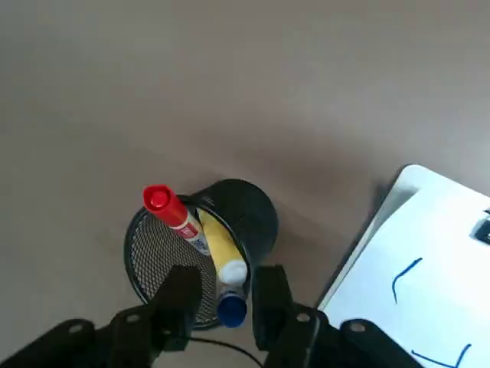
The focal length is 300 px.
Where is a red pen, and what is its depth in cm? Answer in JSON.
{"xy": [161, 201], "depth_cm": 14.9}
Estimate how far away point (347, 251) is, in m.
0.250
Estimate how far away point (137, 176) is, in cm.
30.1
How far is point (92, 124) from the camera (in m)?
0.308
